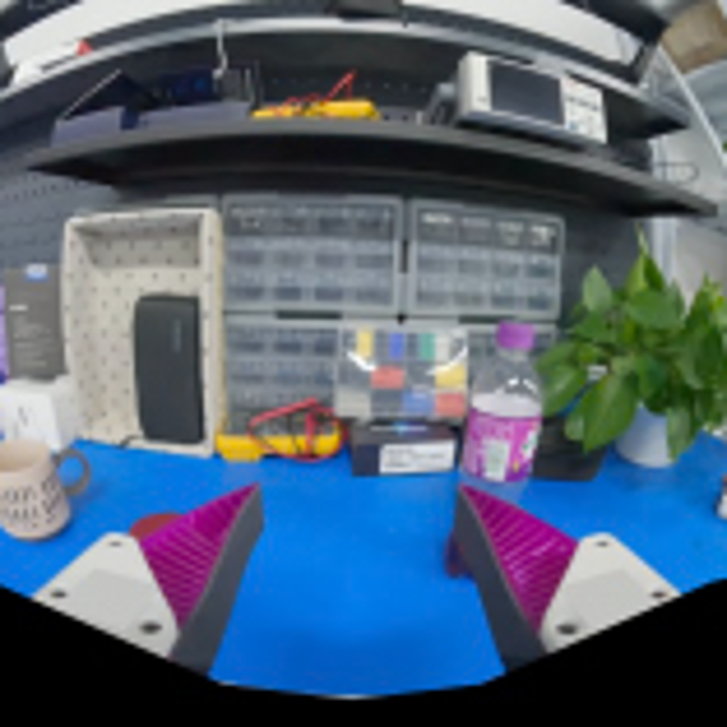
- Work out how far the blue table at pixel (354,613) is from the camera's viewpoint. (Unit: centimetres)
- I'd estimate 29.2 centimetres.
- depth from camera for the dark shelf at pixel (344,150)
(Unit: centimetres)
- Depth: 51.5 centimetres.
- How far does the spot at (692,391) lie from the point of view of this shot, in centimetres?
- That's 38.1 centimetres.
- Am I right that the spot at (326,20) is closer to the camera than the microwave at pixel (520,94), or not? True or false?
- false
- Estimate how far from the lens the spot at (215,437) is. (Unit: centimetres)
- Close to 54.3 centimetres.
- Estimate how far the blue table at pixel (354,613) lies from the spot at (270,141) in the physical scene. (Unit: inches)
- It's about 21.0 inches.
